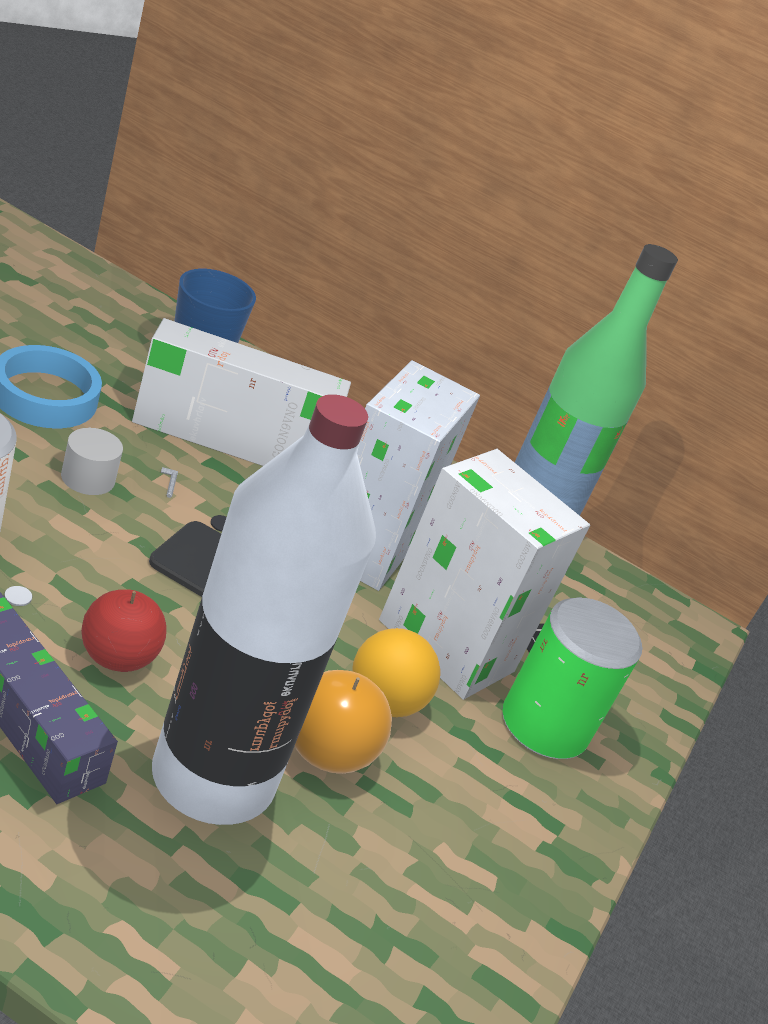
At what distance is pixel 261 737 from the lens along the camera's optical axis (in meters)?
0.832

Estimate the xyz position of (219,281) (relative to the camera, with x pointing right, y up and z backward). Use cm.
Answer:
(-15.5, 21.8, -124.9)

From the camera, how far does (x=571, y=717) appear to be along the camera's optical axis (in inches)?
39.17

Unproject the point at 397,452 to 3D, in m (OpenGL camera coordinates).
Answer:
(0.011, 0.047, -1.049)

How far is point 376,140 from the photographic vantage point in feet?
4.913

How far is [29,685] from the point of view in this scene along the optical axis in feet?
2.838

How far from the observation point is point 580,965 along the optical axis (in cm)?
88.2

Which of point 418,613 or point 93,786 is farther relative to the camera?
point 418,613

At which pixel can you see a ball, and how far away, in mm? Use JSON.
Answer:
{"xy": [400, 669], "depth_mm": 966}

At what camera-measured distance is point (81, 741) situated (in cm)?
84.2

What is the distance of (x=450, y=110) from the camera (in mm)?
1442

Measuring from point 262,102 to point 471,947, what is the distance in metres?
1.040

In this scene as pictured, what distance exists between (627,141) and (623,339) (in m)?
0.349

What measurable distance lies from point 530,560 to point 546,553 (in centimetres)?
1.7

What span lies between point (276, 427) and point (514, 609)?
12.07 inches

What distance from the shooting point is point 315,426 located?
2.399 feet

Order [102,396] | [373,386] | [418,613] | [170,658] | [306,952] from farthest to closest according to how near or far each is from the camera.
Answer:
[373,386]
[102,396]
[418,613]
[170,658]
[306,952]

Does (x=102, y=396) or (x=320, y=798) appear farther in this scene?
(x=102, y=396)
